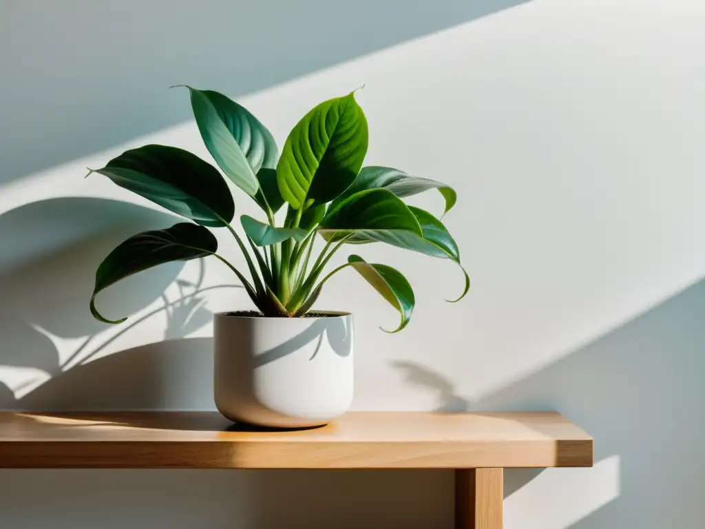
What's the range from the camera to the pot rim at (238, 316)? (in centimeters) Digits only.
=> 113.4
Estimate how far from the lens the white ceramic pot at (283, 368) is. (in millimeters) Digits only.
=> 1104
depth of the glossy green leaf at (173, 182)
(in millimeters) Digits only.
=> 1121
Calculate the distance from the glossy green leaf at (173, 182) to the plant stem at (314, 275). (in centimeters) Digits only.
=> 18.3
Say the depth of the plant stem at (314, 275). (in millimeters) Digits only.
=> 1135
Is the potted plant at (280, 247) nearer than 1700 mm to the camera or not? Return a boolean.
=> true
